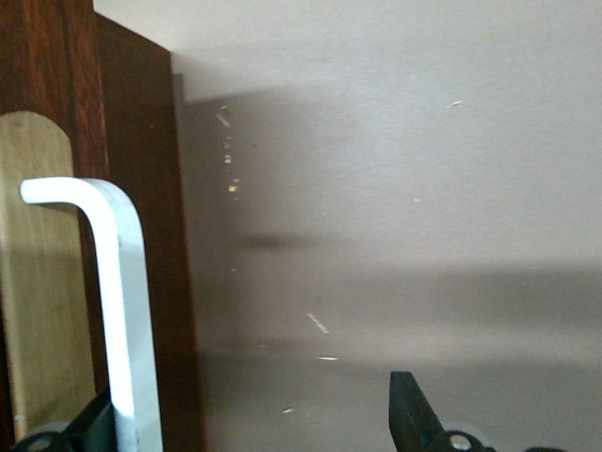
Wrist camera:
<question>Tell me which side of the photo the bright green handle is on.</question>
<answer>The handle is white, on the left.</answer>
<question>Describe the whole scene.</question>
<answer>A white bent handle stands on the left in front of dark brown wood with a lighter, rounded wooden panel. The rest of the view is a plain greyish surface with soft shadows and a few small scuffs or chips. Black gripper parts show along the bottom edge.</answer>
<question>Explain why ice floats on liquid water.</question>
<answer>Ice floats because water expands as it freezes, making ice less dense than liquid water.</answer>
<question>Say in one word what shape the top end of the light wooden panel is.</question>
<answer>Rounded</answer>
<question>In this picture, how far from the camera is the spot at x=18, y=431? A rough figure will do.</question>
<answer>128 millimeters</answer>
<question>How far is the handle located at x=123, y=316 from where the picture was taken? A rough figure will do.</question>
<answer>119 millimeters</answer>
